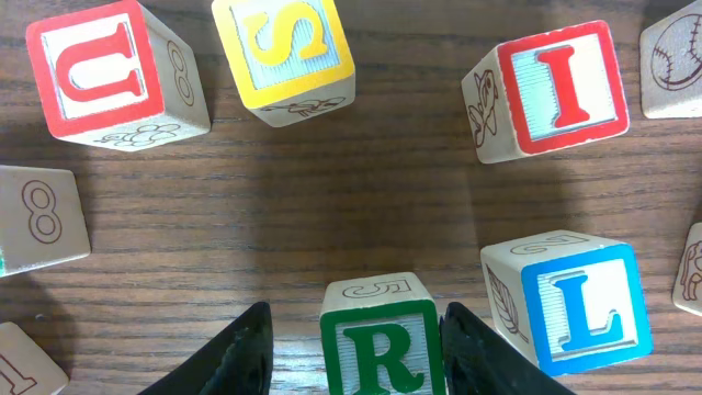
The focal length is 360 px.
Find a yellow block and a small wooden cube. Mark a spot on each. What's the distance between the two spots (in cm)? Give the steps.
Yellow block: pixel (308, 66), depth: about 8.9 cm
Small wooden cube: pixel (378, 322), depth: about 8.9 cm
Difference across the image: about 6.6 cm
Depth difference = 8.9 - 8.9 = 0.0 cm
Distance = sqrt(difference across the image^2 + depth difference^2) = sqrt(6.6^2 + 0.0^2) = 6.6 cm
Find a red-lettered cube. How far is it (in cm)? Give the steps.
Location: (542, 88)
Edges: (530, 37), (556, 149)
Span in the image = sqrt((556 - 530)^2 + (149 - 37)^2) = 115 px
Real span: about 2.9 cm
Depth = focal length * real span / span in the image = 360 * 2.9 / 115 = 9.1 cm
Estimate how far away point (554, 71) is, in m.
0.089
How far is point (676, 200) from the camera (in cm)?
12.0
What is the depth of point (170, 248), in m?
0.119
